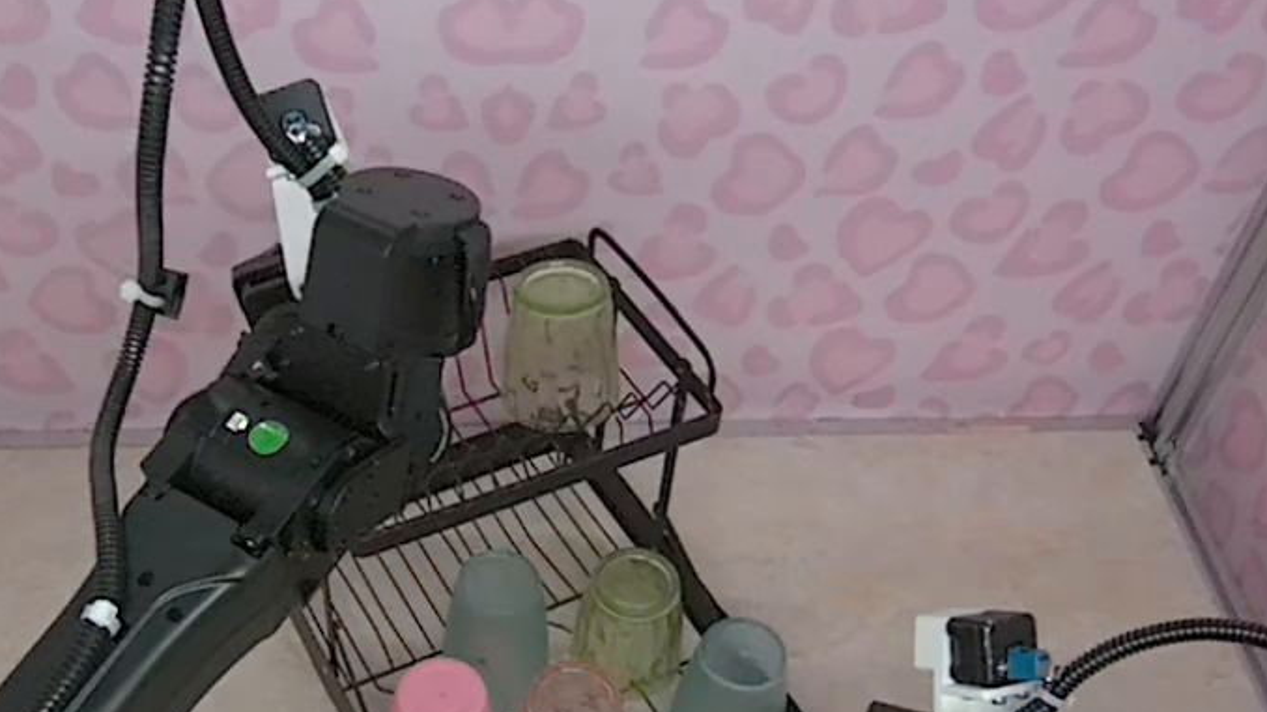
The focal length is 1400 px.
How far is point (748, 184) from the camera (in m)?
1.081
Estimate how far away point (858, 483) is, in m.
1.201
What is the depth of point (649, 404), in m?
0.965
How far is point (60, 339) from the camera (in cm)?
118.4
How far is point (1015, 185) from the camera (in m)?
1.082
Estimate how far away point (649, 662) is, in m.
1.001
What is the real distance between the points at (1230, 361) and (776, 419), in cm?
37.5
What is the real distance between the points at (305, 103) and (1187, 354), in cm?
91.7
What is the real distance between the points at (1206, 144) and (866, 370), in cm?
30.3
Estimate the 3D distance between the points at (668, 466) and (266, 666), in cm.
34.0
